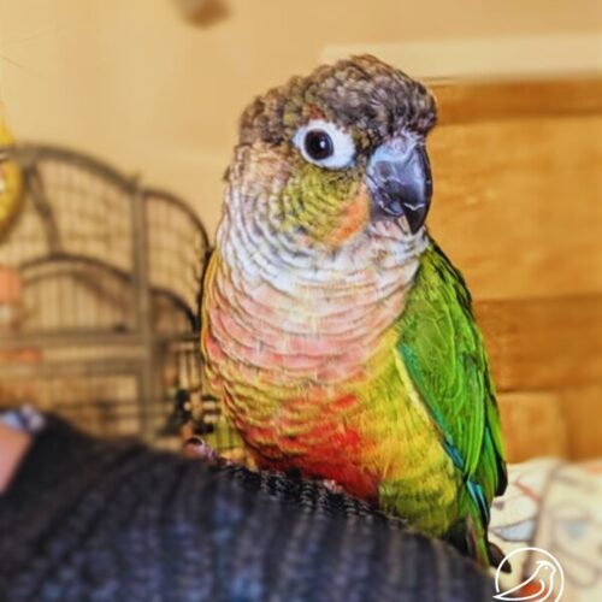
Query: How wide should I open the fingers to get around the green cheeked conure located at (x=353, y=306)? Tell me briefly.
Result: Around 8.3 cm, I'd say.
